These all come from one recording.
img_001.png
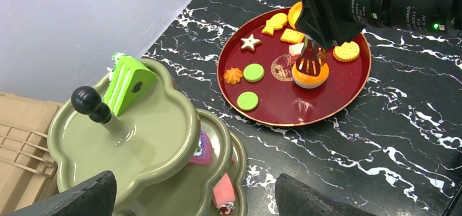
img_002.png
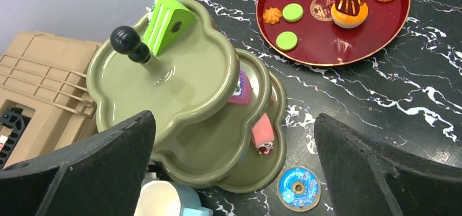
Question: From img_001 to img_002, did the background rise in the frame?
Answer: yes

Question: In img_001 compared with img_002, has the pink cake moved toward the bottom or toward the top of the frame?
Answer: toward the bottom

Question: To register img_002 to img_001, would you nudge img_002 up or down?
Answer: down

